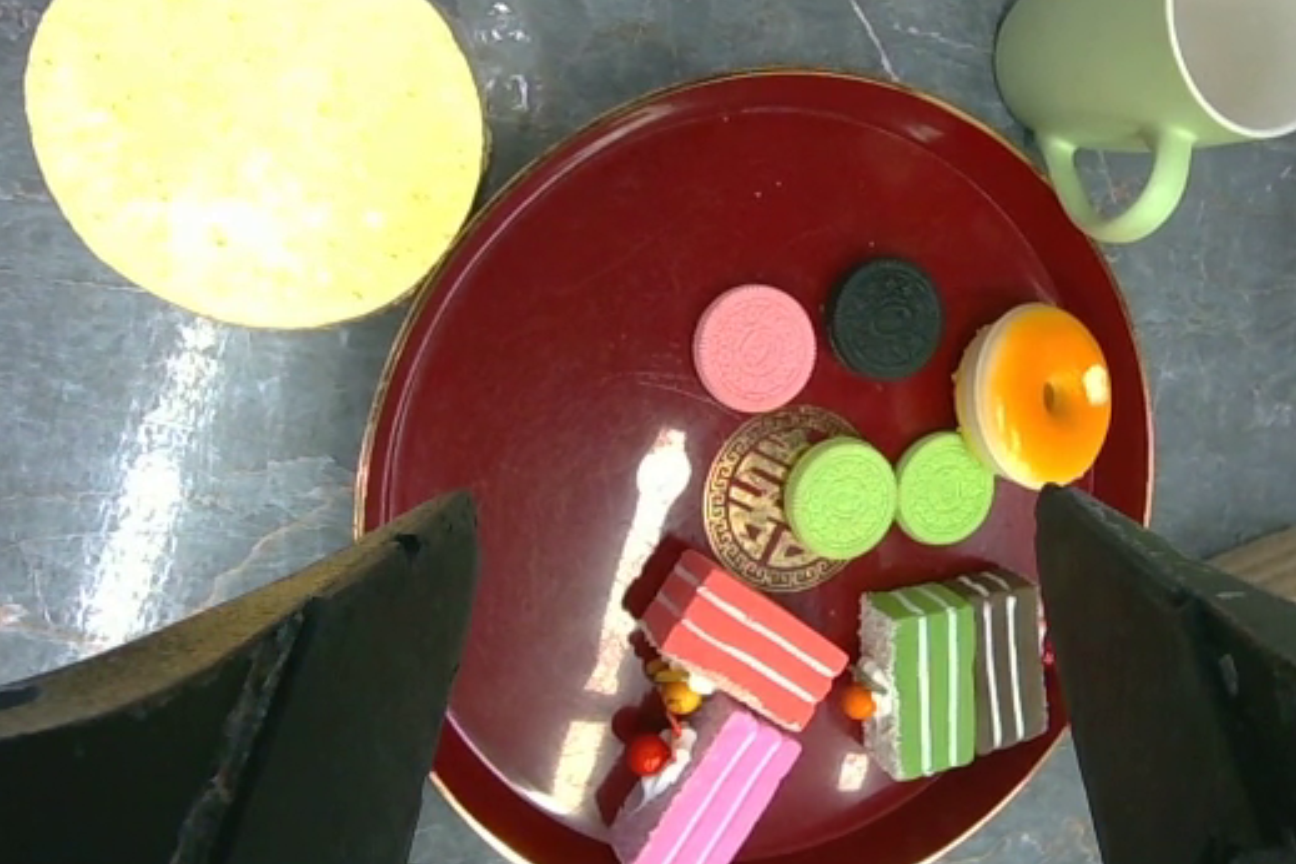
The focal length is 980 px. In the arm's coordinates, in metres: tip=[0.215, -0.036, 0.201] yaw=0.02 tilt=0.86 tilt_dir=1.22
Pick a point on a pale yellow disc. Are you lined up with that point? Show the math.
Pale yellow disc: pixel (255, 116)
Where the gripper would land if lowered vertically: (536, 404)
Gap right in the image ≈ -0.077 m
Gap up in the image ≈ 0.082 m
Image right, in the arm's axes = (cos(yaw), sin(yaw)) = (cos(0.02), sin(0.02)) = (1.000, 0.020)
Image up, in the arm's axes = (-sin(yaw), cos(yaw)) = (-0.020, 1.000)
Move = gap right × image right + gap up × image up = -0.077 × (1.000, 0.020) + 0.082 × (-0.020, 1.000) = (-0.079, 0.080) m
New position = tip + move = (0.215, -0.036) + (-0.079, 0.080) = (0.136, 0.044) m
Distance to move = √((-0.079)² + 0.080²) = 0.112 m
Lined up (within 0.02 m)? 0.112 ≥ 0.02, so no
